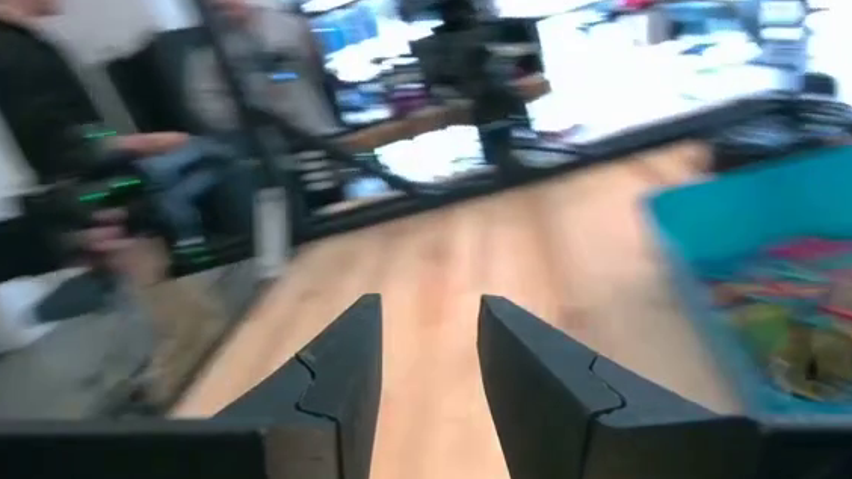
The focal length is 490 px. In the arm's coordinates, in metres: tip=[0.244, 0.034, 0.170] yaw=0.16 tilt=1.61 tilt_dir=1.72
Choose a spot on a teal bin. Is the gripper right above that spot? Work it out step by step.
Teal bin: at (778, 201)
Where the gripper would land: below the image
Gap right in the image ≈ 0.263 m
Gap up in the image ≈ 0.280 m
Image right, in the arm's axes = (cos(yaw), sin(yaw)) = (cos(0.16), sin(0.16)) = (0.987, 0.159)
Image up, in the arm's axes = (-sin(yaw), cos(yaw)) = (-0.159, 0.987)
Move = gap right · image right + gap up · image up = 0.263 · (0.987, 0.159) + 0.280 · (-0.159, 0.987) = (0.215, 0.318) m
New position = tip + move = (0.244, 0.034) + (0.215, 0.318) = (0.459, 0.352) m
Length of the move = √(0.215² + 0.318²) = 0.384 m
Lined up (within 0.02 m)? 0.384 ≥ 0.02, so no
